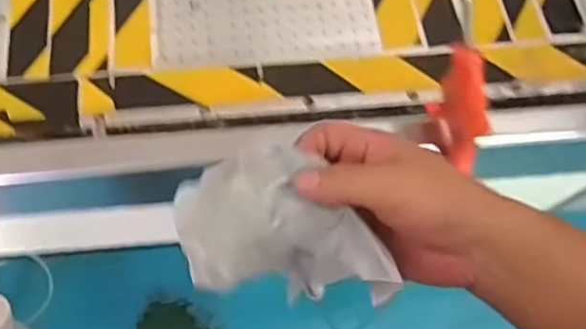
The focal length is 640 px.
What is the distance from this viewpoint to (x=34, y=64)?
577 millimetres

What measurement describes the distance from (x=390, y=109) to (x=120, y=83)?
0.258 metres

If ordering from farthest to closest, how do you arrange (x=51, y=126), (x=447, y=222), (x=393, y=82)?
(x=393, y=82) > (x=51, y=126) > (x=447, y=222)

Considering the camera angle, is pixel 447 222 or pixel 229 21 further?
pixel 229 21

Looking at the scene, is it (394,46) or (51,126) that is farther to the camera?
(394,46)

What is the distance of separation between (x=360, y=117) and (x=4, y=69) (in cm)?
34.5

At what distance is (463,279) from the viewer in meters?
0.403

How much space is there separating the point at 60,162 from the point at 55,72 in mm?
92

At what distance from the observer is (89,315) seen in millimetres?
1284

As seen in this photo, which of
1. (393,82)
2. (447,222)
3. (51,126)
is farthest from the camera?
(393,82)

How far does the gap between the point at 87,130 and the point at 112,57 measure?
77 millimetres

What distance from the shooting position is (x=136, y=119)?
0.577 m

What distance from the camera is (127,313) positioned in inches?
51.93

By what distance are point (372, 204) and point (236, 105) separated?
0.808 ft

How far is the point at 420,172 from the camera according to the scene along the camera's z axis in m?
0.385

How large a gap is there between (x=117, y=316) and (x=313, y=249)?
1.027 meters

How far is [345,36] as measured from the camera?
629 millimetres

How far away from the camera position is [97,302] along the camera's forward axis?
1.292 m

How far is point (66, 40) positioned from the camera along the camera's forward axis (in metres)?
0.589

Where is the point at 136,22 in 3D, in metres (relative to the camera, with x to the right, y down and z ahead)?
(-0.156, -0.141, 0.606)

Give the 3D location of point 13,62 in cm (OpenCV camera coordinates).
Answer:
(-26.9, -9.7, 57.4)

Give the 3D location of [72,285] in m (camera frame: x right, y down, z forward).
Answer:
(-0.446, 0.244, 1.273)
